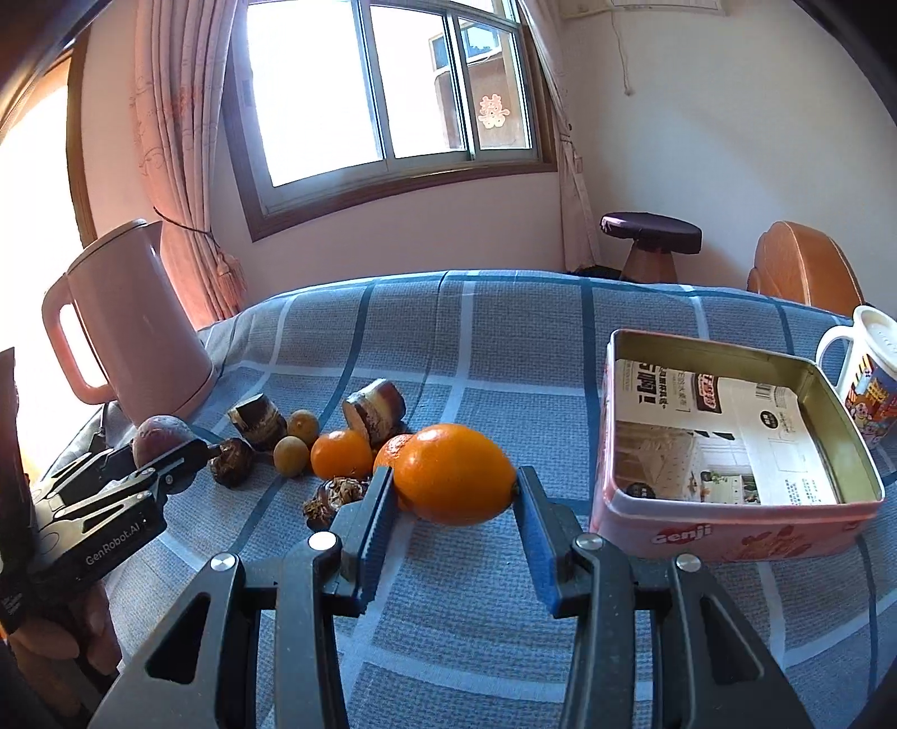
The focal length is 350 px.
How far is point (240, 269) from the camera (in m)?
0.822
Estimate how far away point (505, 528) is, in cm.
17.3
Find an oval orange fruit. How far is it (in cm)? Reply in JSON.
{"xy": [453, 476], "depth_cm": 10.2}
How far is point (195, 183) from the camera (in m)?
0.609
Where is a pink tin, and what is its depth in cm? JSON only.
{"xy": [646, 527], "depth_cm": 12.5}
